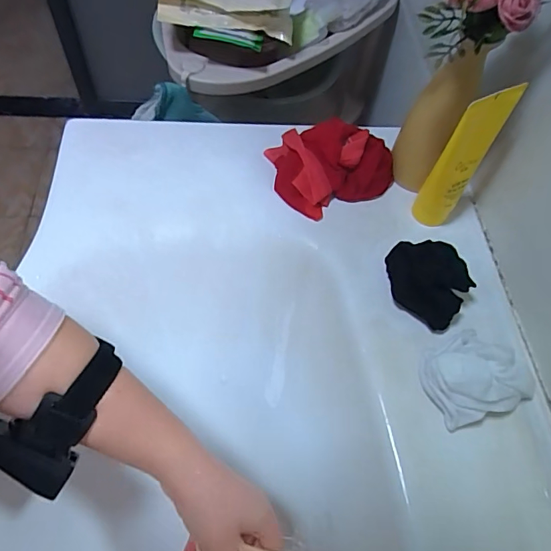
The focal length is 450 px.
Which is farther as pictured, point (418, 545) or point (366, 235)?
point (366, 235)

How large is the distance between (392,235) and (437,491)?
0.789ft

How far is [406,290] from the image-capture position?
412mm

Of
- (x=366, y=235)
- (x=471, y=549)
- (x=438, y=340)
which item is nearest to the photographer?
(x=471, y=549)

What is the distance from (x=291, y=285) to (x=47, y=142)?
1543 millimetres

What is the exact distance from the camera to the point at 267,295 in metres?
0.461

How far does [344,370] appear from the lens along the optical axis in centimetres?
43.2

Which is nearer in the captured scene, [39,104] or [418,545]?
[418,545]

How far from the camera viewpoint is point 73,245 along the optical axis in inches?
17.52

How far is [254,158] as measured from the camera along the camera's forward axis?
20.00 inches

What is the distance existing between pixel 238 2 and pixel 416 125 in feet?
0.879

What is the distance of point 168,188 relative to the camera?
0.489 meters

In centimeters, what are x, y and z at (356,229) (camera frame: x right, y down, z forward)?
(8.3, -4.8, 47.0)

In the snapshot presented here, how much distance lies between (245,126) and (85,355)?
0.334 metres

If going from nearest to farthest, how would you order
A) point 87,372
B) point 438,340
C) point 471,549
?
point 87,372 → point 471,549 → point 438,340

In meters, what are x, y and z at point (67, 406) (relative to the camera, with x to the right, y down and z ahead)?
(-0.134, 0.085, 0.293)

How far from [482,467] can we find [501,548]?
0.058 meters

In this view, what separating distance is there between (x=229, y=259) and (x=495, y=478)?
30.6 cm

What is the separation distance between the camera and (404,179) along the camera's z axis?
0.503m

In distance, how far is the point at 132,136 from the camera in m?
0.507

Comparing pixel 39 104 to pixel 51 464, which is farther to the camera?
pixel 39 104

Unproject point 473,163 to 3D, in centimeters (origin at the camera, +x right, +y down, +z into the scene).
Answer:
(18.4, -10.4, 42.1)

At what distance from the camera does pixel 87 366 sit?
303 millimetres
